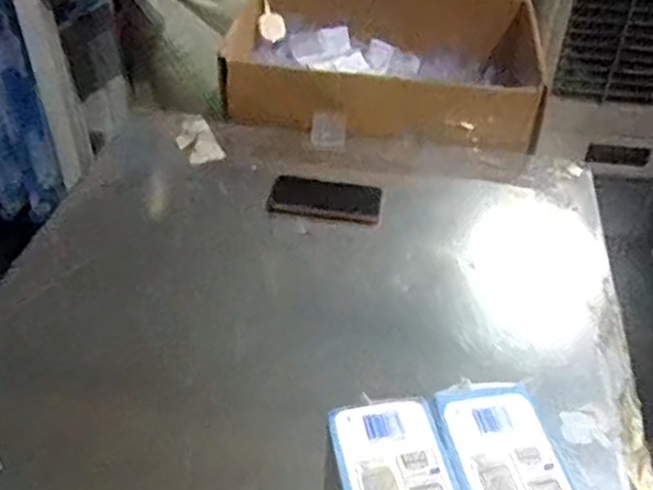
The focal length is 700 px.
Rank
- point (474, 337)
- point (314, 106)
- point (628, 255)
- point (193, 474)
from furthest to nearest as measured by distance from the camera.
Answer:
1. point (628, 255)
2. point (314, 106)
3. point (474, 337)
4. point (193, 474)

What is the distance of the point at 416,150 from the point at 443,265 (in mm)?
242

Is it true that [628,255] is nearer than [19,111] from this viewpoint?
No

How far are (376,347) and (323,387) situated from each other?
0.289 feet

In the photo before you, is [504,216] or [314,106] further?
[314,106]

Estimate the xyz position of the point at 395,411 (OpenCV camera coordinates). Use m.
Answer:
(0.057, 0.137, 0.574)

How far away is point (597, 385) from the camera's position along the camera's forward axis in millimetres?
789

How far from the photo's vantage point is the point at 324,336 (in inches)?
33.52

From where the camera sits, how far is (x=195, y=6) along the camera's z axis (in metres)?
1.677

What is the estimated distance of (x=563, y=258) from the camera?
3.173 feet

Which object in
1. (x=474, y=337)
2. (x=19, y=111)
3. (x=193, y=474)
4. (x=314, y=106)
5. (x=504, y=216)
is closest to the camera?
(x=193, y=474)

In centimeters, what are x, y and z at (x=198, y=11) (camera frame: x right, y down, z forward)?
(-30.9, -56.3, 168.2)

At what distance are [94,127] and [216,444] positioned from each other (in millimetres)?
1237

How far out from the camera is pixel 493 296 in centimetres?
91.9

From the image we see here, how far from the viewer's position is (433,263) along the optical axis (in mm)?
967

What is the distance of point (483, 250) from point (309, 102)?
0.387 m

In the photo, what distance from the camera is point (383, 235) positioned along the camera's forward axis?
99.6 cm

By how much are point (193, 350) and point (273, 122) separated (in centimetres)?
47.6

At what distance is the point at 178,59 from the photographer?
1.641 m

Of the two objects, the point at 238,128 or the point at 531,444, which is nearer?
the point at 531,444

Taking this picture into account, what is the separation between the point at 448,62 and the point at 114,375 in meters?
0.963

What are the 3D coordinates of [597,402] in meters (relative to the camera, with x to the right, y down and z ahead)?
(0.300, 0.174, 0.768)

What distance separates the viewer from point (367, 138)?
114.6 centimetres
